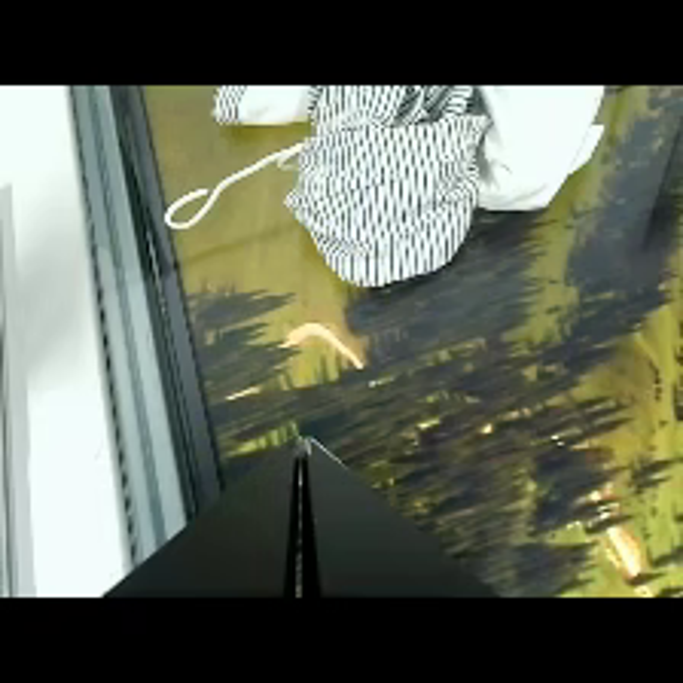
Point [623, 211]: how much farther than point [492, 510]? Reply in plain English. The depth gap between point [492, 510] and the farther point [623, 211] is 8.7 cm.
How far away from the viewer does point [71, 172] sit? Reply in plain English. Along the camera's viewing axis, point [71, 172] is 66.4 cm out.
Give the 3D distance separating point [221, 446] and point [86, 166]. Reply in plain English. Going straight from point [221, 446] to point [86, 166] covers 34.0 cm.
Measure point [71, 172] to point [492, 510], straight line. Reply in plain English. The distance from point [71, 172] to point [492, 510] is 49.3 cm.
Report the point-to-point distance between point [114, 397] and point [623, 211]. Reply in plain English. Going straight from point [114, 397] to point [623, 211] covers 39.6 cm.
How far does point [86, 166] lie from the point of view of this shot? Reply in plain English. The estimated depth of point [86, 166] from the camera is 66.2 cm.
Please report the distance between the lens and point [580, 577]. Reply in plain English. Relative to the camera, point [580, 577] sits at a depth of 39.1 cm.
